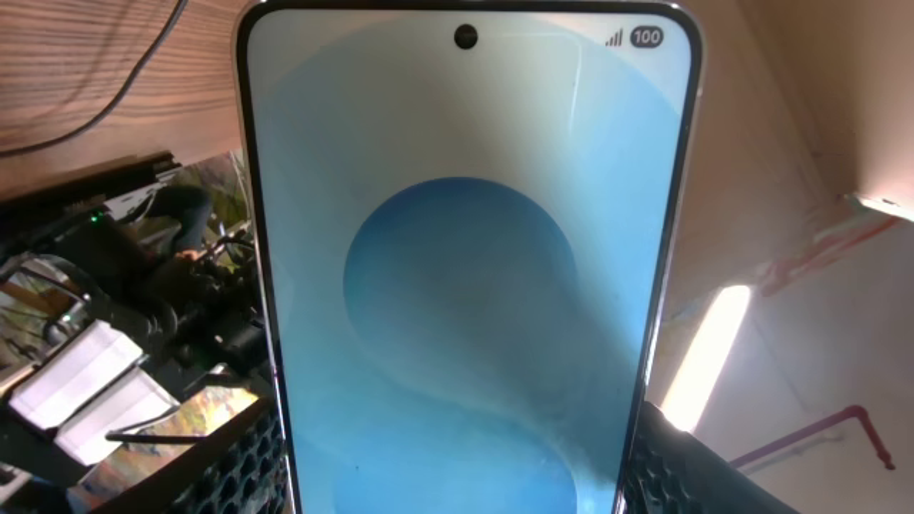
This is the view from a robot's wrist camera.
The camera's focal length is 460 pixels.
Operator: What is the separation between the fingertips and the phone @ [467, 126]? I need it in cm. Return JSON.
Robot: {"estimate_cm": 5.9}
